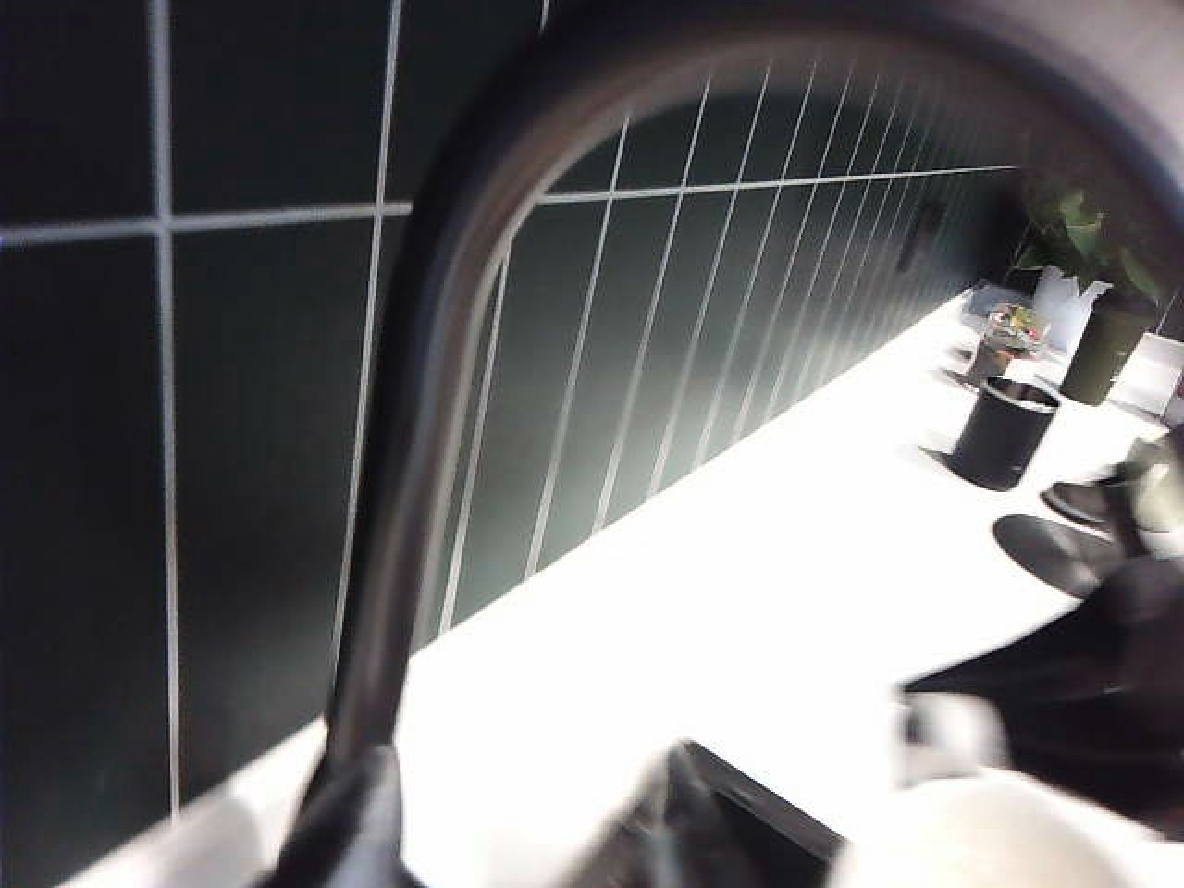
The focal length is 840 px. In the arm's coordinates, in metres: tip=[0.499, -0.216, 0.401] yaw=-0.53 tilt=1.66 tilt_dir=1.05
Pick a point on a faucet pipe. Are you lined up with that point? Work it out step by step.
Faucet pipe: at (417, 463)
Where the gripper would land if lowered straight down: below the image
Error right in the image ≈ -0.038 m
Error up in the image ≈ 0.127 m
Image right, in the arm's axes = (cos(yaw), sin(yaw)) = (cos(-0.53), sin(-0.53)) = (0.863, -0.506)
Image up, in the arm's axes = (-sin(yaw), cos(yaw)) = (0.506, 0.863)
Move = error right * image right + error up * image up = -0.038 * (0.863, -0.506) + 0.127 * (0.506, 0.863) = (0.031, 0.129) m
Target = tip + move = (0.499, -0.216) + (0.031, 0.129) = (0.530, -0.087) m
Length of the move = sqrt(0.031^2 + 0.129^2) = 0.133 m
Lined up (within 0.02 m)? 0.133 >= 0.02, so no
